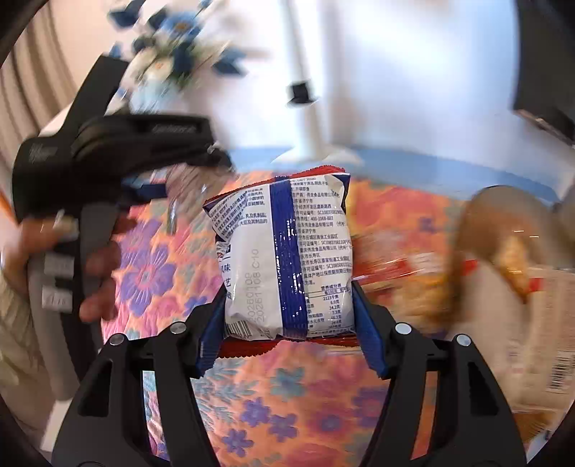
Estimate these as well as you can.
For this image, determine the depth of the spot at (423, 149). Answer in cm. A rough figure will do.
31

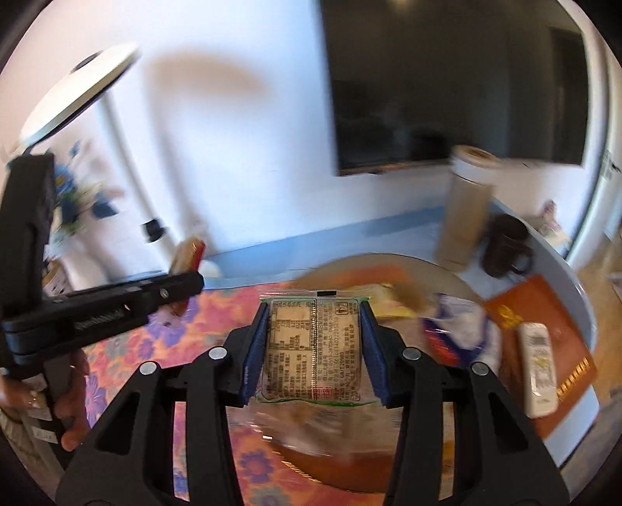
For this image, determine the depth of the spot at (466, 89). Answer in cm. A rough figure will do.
22

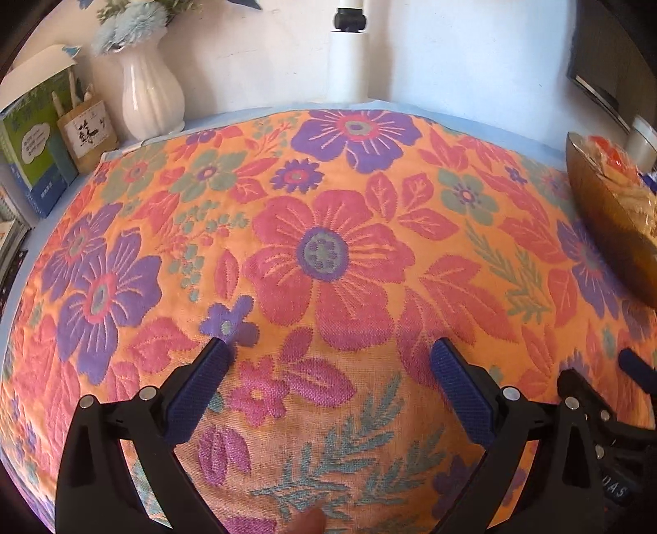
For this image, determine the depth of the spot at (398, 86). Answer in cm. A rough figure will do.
29

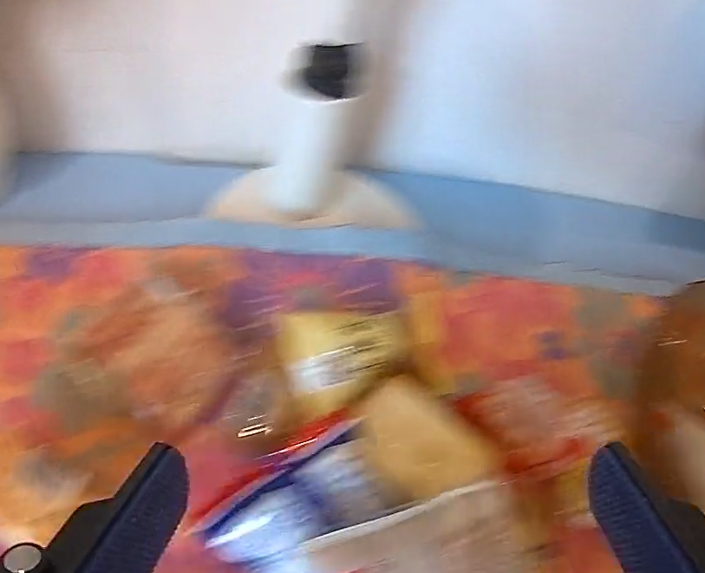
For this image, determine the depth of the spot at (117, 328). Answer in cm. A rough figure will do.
27

